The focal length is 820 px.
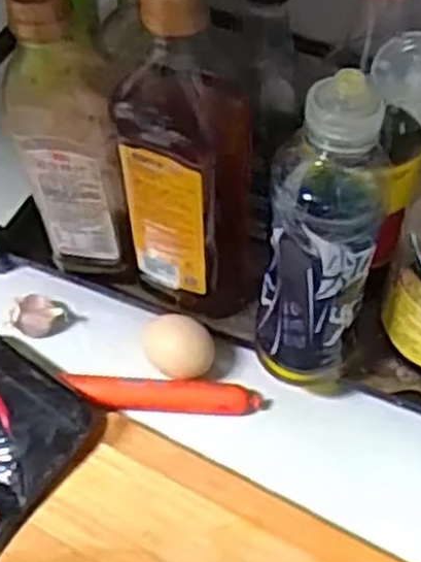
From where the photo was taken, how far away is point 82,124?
49.4cm

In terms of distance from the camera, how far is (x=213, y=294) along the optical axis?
61.2cm

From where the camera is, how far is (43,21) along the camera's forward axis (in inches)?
17.28

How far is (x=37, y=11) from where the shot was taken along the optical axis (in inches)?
17.19

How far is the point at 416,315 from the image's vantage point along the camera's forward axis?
51.7 cm

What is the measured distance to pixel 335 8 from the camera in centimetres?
56.0

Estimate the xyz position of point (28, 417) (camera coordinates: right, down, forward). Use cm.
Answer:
(-11.8, 8.9, 55.4)

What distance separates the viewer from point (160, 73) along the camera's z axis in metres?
0.470

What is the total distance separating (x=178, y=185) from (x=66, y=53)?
9.5 cm

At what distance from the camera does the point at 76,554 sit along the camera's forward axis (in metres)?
0.507

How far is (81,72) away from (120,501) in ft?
0.858

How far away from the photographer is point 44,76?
464 mm

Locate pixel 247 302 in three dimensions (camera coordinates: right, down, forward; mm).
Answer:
(29, 17, 623)

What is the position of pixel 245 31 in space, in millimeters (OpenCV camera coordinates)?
(24, -165, 543)

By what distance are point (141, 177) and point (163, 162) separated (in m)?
0.021

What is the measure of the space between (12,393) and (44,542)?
109 millimetres
